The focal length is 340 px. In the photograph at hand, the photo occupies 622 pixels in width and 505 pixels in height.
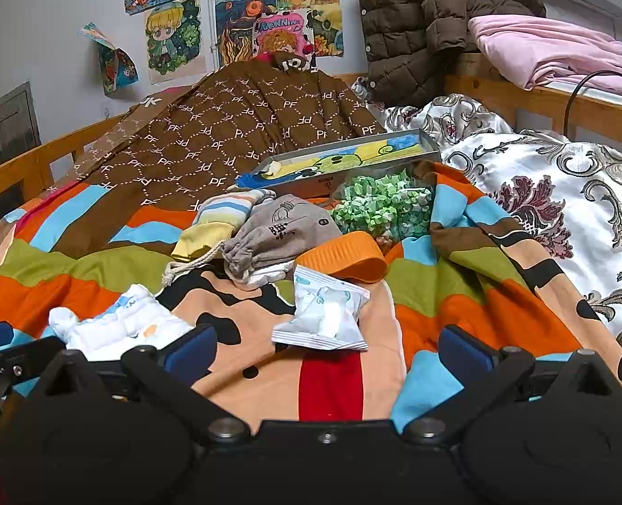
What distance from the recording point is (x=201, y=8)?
112.0cm

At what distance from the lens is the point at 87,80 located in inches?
45.58

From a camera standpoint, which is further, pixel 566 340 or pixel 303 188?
pixel 303 188

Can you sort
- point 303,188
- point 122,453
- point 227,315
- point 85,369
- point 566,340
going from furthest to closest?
point 303,188 > point 227,315 > point 566,340 > point 85,369 > point 122,453

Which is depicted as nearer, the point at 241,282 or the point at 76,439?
the point at 76,439

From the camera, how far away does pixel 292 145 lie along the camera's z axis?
867mm

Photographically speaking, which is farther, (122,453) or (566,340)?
(566,340)

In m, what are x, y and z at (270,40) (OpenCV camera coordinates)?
(-0.186, -0.889, 1.224)

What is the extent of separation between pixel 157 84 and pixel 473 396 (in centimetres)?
156.6

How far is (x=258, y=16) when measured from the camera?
3.833 feet

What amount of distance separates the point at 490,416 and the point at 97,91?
5.590 feet

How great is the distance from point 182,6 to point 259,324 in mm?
1462

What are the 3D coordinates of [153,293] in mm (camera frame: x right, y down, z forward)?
(-196, 49, 388)

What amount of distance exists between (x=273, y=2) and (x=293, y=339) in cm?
143.1

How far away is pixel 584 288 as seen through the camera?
25.6cm

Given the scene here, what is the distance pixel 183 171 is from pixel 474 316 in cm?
74.6

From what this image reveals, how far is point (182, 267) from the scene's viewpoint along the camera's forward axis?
40.5cm

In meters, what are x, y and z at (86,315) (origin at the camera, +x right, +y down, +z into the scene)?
(-0.268, 0.071, 0.335)

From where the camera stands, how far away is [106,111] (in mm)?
1240

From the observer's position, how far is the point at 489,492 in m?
0.036

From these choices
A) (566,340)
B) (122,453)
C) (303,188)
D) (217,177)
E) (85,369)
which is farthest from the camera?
(217,177)

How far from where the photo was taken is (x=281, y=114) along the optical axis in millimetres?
945

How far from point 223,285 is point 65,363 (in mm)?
319
